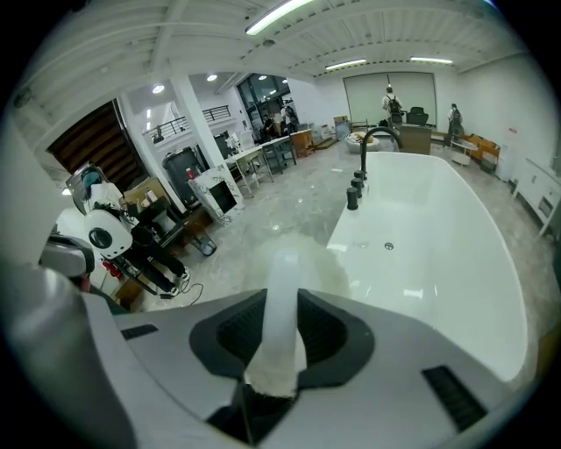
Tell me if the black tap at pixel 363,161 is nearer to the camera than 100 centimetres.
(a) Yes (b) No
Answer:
a
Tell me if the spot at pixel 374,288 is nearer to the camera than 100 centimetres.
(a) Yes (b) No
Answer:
a
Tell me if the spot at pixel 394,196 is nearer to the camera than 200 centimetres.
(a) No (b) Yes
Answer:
b
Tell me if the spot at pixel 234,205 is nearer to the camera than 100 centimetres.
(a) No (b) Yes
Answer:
a
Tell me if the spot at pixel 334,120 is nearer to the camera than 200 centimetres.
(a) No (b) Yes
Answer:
a
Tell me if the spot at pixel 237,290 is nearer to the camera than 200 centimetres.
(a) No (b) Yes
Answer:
b
